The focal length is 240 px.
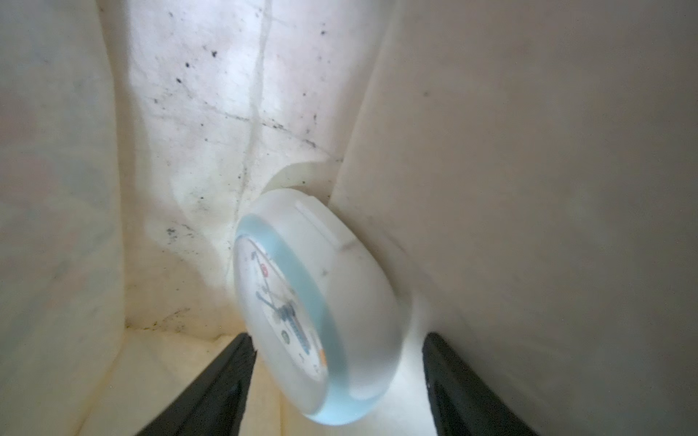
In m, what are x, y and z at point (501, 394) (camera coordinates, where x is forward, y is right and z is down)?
(0.076, 0.050, 0.053)

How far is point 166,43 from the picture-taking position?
93 mm

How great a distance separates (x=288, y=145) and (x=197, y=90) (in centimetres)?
4.2

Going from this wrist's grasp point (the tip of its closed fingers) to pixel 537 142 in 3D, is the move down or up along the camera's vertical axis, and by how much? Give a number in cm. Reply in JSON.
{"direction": "up", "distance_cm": 6.7}

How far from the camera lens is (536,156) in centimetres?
6.0

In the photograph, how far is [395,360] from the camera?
94 mm

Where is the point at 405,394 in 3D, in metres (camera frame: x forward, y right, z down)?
(0.113, 0.029, 0.078)

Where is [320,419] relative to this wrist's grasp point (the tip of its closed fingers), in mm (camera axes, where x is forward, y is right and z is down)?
(0, -9, 24)

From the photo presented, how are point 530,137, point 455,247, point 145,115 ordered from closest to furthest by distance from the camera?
point 530,137 < point 455,247 < point 145,115

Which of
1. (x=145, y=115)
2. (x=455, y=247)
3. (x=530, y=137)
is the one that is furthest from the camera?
(x=145, y=115)

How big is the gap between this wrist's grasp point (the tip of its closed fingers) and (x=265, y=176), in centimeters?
8.5

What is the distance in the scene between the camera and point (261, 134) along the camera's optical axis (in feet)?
0.371

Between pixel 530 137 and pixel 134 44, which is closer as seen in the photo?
pixel 530 137

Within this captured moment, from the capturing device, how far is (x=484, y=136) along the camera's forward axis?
0.069 m

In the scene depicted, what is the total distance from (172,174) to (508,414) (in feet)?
0.511

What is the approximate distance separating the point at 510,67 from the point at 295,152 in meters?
0.087

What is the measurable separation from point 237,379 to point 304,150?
0.090 meters

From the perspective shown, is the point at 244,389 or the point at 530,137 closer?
the point at 530,137

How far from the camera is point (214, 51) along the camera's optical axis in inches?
3.72

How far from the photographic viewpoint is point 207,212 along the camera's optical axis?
138mm

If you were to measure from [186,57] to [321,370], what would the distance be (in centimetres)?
12.3

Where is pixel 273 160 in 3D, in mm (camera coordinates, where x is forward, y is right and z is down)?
(120, -33, -25)

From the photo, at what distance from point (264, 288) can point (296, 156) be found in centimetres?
5.9

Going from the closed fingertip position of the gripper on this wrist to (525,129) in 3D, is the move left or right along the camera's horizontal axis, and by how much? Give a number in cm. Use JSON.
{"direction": "right", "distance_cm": 4.5}

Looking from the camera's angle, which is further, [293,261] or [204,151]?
[204,151]

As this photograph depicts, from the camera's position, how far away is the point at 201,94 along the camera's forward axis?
103 millimetres

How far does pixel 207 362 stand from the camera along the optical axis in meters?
0.178
